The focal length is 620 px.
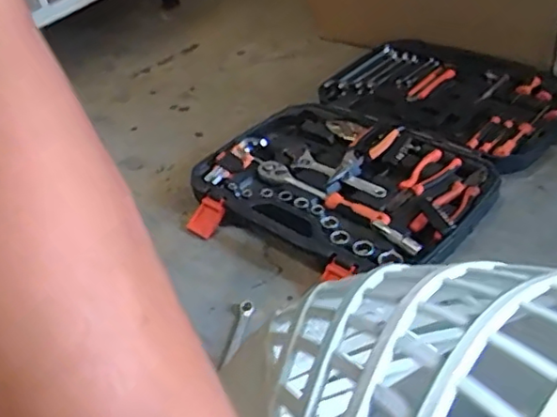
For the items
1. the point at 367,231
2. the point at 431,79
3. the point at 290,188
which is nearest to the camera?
the point at 367,231

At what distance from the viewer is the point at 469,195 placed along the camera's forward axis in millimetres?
857

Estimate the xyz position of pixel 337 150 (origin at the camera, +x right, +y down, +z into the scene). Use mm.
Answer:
(98, -96, 1017)

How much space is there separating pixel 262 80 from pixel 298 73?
3.18 inches

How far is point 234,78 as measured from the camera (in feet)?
4.541

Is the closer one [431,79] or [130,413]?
[130,413]

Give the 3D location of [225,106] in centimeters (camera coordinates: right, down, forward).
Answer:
(-11.1, -21.6, 130.8)

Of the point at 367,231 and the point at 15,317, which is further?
the point at 367,231

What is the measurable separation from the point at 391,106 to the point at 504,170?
0.265 meters

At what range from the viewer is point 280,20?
1.626 meters

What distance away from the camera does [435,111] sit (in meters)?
1.064

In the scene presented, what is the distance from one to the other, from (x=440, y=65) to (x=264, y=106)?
0.360m

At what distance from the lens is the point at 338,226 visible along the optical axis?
85.2 centimetres

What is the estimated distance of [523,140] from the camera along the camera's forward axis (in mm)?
1008

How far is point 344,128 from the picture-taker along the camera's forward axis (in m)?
1.053

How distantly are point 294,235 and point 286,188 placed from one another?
113mm

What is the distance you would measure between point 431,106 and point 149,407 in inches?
38.96

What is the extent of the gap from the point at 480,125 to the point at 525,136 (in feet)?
0.273

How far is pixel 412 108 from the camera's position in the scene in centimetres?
107.7

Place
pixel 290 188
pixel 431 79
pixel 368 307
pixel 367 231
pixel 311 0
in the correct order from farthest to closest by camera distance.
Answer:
pixel 311 0 → pixel 431 79 → pixel 290 188 → pixel 367 231 → pixel 368 307

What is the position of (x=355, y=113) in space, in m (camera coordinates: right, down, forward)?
(0.137, -0.170, 1.090)

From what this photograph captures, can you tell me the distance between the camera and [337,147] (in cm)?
102.5

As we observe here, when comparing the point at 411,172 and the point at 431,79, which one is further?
the point at 431,79
